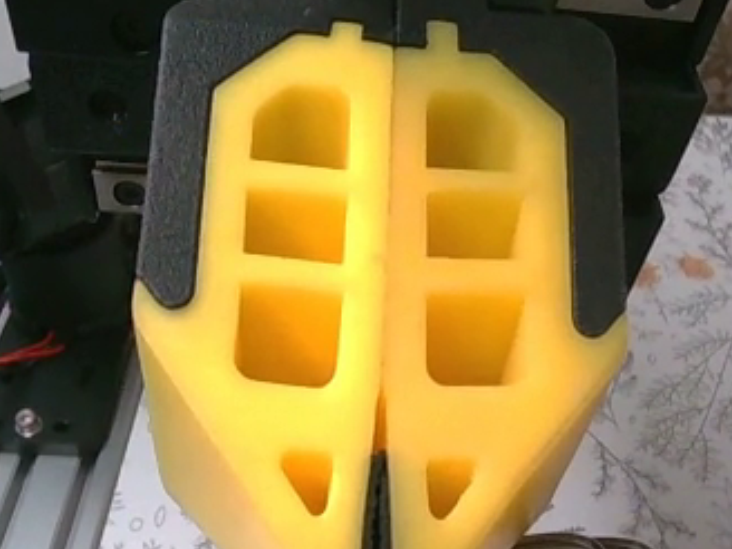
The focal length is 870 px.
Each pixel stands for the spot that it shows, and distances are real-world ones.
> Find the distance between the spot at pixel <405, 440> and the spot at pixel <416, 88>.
~1.6 in
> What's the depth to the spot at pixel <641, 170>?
Around 5.7 in.
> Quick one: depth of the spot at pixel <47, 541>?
The camera is 15.1 in from the spot at pixel <47, 541>.
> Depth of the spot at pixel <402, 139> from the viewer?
Looks like 3.8 in.
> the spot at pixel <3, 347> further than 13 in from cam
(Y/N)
Y.
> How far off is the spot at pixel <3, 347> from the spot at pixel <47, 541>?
Straight line: 4.9 in.
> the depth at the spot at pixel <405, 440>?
It's roughly 3.3 in from the lens.
